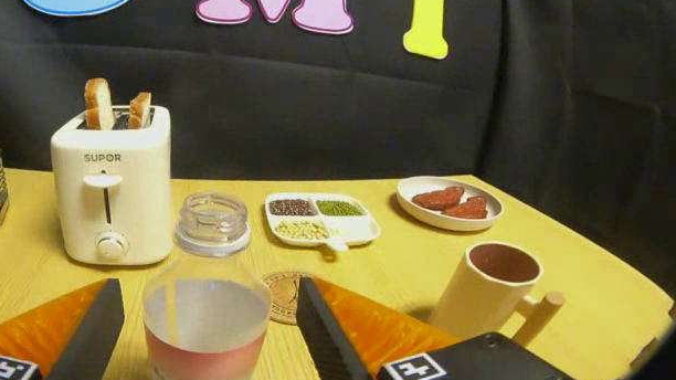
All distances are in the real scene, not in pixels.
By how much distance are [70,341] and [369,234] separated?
0.424m

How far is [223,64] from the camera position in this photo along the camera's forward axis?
61.9 cm

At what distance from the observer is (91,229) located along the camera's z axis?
0.925 feet

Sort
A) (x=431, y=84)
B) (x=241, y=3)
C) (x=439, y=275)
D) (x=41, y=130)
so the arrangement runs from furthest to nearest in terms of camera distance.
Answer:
(x=431, y=84)
(x=241, y=3)
(x=41, y=130)
(x=439, y=275)

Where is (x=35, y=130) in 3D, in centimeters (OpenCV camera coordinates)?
(-53.9, -10.8, 47.9)

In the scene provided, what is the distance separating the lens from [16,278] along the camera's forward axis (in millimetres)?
241

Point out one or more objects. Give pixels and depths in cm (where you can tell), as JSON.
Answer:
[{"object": "small plate", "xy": [450, 202], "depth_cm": 62.2}, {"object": "round brown coaster", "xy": [283, 295], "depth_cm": 34.0}, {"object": "clear bottle", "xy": [208, 316]}, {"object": "white toaster", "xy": [112, 182], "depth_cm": 25.9}, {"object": "cream cup", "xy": [487, 291], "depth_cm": 25.3}]

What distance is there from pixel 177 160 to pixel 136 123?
339 mm

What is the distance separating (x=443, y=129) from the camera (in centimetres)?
99.5

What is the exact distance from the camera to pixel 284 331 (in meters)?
0.295

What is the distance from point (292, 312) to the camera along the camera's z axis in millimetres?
317

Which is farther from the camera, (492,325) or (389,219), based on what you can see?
(389,219)

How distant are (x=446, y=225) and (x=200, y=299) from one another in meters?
0.473

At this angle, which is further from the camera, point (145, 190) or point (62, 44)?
point (62, 44)

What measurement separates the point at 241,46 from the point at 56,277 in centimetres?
56.2

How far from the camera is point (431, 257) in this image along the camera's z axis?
46.3 cm

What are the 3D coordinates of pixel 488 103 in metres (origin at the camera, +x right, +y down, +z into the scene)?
(0.507, -0.286, 1.075)

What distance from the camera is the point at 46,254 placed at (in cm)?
29.4
